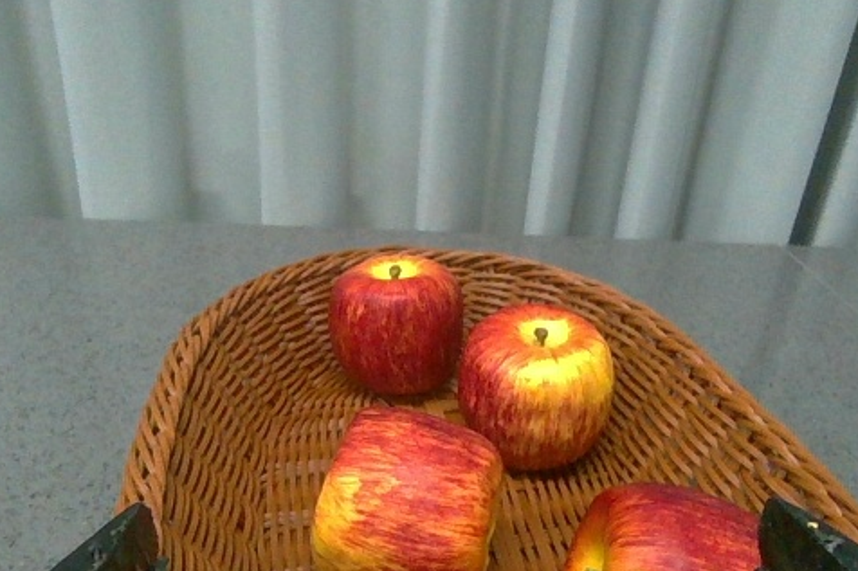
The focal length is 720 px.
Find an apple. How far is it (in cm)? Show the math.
Pixel: (536, 384)
Edge pixels: (535, 303), (535, 471)
Apparent size = 471 - 303 = 168 px
Real size ≈ 7.6 cm
Depth = focal length * real size / apparent size = 720 * 7.6 / 168 = 32.6 cm
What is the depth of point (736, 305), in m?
0.534
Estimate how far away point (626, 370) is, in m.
0.352
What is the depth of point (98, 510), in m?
0.324
